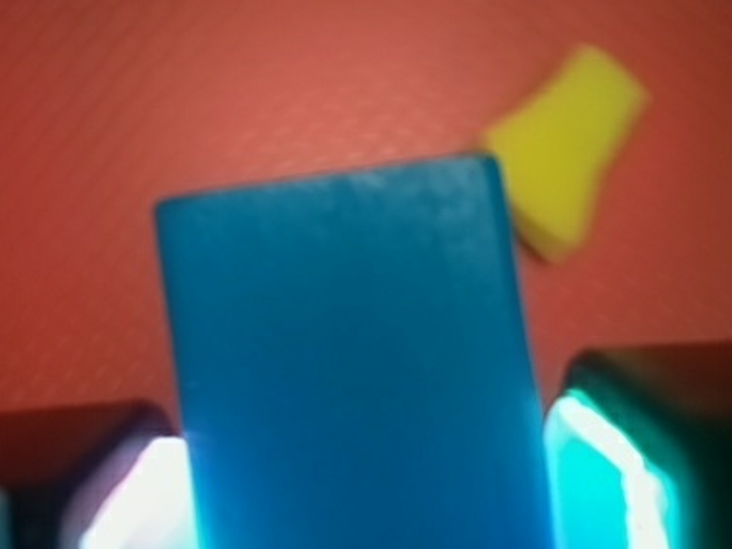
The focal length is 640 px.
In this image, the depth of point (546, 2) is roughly 202 mm.
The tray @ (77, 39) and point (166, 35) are 29 mm apart.
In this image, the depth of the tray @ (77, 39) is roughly 197 mm.
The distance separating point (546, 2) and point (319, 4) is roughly 75 mm.
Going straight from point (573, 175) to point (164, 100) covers 129 mm.
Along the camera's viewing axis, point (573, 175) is 182 mm out.
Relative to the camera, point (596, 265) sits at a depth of 205 mm.
